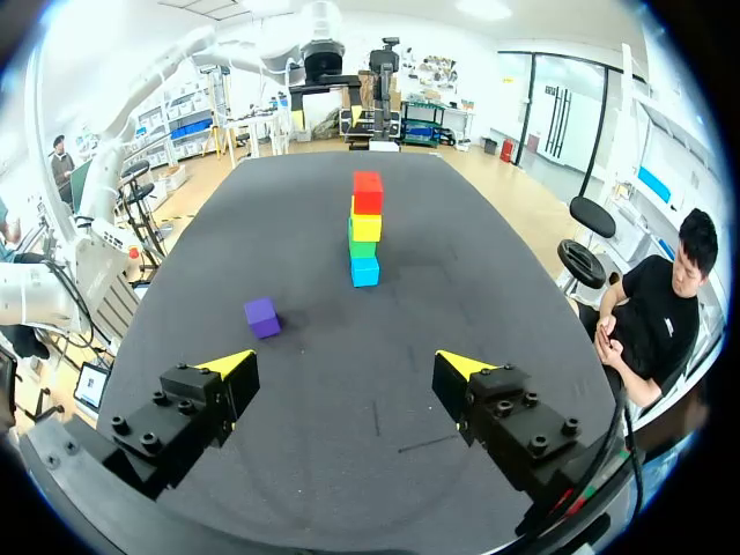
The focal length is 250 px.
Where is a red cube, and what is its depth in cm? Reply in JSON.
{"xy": [368, 185], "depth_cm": 26.2}
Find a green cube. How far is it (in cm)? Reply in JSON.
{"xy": [361, 249], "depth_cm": 29.2}
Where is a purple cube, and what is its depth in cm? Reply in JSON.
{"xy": [263, 323], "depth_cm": 23.4}
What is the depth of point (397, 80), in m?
3.166
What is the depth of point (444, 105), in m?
3.352
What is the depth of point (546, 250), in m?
1.659
